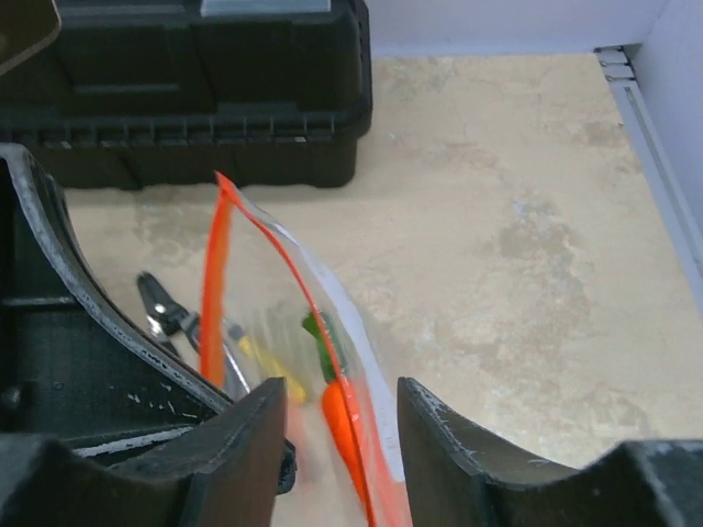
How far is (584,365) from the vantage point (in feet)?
1.46

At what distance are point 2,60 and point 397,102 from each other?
0.52 metres

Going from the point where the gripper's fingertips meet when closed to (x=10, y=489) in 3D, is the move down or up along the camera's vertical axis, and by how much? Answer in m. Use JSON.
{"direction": "up", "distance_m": 0.023}

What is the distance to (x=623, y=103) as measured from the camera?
62.2 centimetres

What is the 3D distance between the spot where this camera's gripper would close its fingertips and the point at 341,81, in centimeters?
32.8

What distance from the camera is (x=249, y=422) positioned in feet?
0.32

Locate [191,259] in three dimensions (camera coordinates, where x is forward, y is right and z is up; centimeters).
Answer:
(50.2, -17.0, 0.4)

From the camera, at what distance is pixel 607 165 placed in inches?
21.94

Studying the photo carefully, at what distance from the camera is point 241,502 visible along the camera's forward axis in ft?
0.26

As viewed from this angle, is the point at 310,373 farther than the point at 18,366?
Yes

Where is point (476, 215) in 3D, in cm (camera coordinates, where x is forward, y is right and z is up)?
(52.5, 13.6, 5.2)

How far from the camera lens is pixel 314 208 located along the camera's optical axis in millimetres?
532

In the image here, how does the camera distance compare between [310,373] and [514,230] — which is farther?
[514,230]

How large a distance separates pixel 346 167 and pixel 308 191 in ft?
0.19

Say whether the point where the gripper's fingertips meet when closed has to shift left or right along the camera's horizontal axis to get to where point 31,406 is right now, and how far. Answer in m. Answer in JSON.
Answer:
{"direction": "left", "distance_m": 0.078}

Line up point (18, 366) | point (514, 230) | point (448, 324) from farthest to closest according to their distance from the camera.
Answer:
point (514, 230) → point (448, 324) → point (18, 366)

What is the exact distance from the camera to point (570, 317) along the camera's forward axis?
1.530 ft

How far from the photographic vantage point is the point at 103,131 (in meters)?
0.44

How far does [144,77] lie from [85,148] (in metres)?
0.10

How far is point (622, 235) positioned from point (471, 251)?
164mm

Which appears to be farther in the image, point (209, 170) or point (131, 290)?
point (209, 170)

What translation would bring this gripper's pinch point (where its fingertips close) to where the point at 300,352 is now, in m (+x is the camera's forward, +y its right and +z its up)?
(0.307, -0.044, -0.047)

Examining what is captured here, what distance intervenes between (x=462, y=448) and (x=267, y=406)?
1.80 inches

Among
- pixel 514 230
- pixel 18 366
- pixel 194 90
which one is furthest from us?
pixel 514 230

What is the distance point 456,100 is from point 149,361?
0.57 metres

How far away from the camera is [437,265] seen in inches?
19.54

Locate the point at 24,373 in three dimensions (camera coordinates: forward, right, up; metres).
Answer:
(0.119, -0.084, -0.028)
